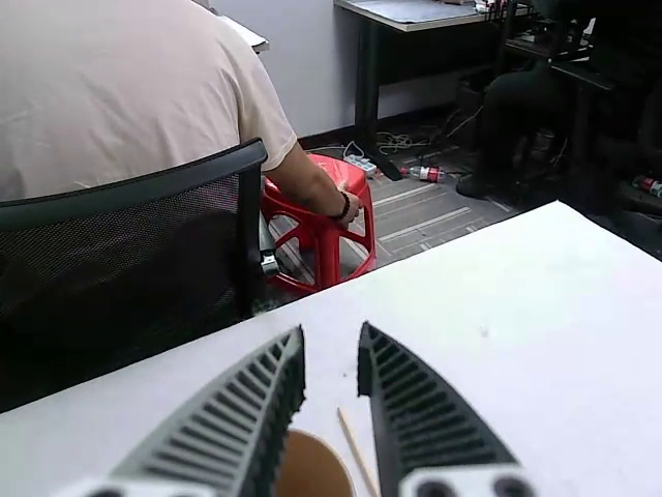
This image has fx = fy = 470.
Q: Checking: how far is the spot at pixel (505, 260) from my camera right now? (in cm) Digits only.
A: 57.0
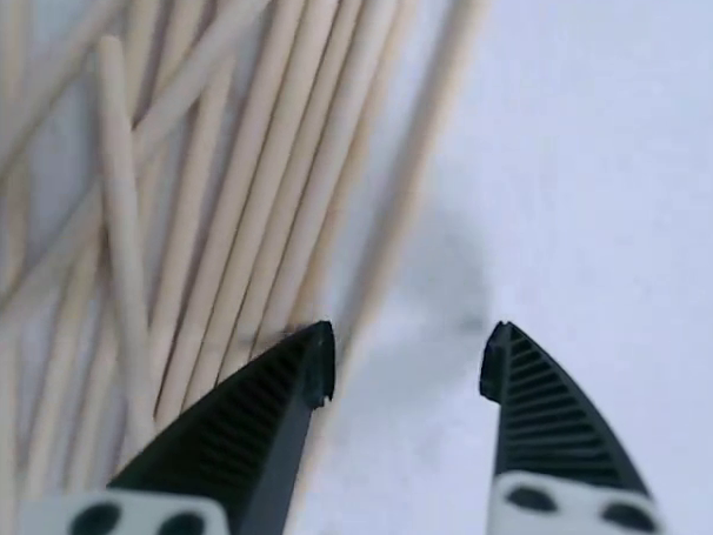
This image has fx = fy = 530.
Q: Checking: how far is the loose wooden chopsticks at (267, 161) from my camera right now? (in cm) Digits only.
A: 12.3
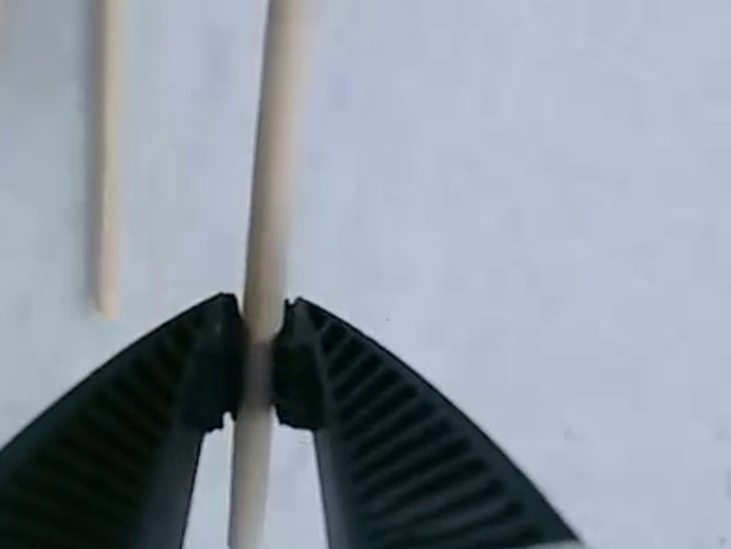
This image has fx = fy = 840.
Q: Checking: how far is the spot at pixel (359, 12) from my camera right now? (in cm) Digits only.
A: 22.5
